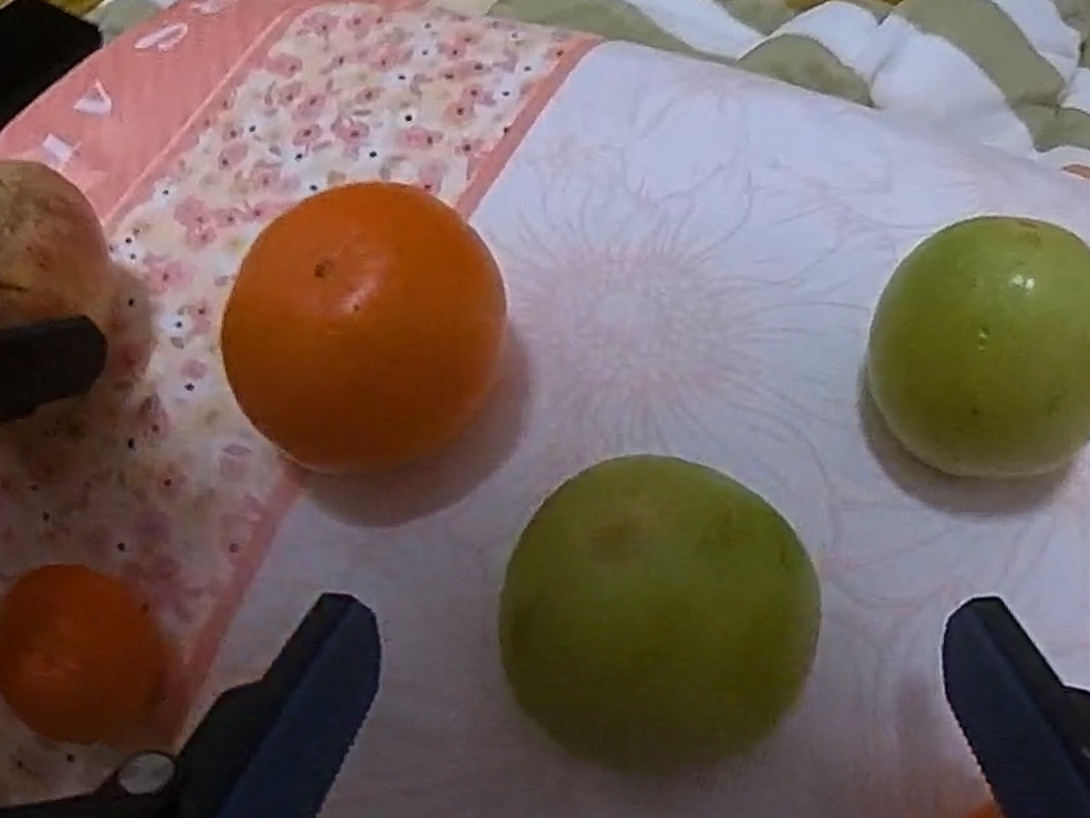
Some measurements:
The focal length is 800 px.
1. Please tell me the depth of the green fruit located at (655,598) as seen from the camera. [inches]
4 inches
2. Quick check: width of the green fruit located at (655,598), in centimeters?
5 centimeters
